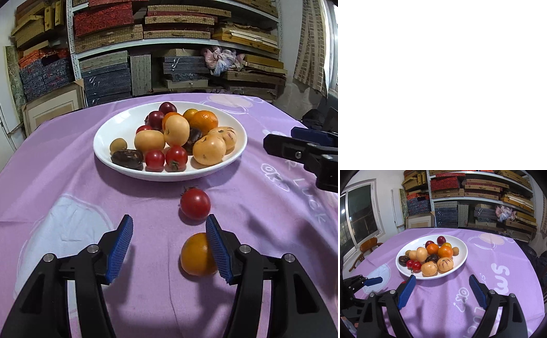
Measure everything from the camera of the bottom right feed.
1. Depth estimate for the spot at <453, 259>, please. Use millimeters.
264 millimeters.
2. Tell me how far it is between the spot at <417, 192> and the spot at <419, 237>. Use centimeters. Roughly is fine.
140 centimeters.
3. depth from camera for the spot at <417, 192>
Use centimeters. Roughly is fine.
119 centimeters.
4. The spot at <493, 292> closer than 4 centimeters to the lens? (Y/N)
N.
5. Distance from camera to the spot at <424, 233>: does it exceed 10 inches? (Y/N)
Y.
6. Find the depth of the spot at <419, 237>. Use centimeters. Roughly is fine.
49 centimeters.
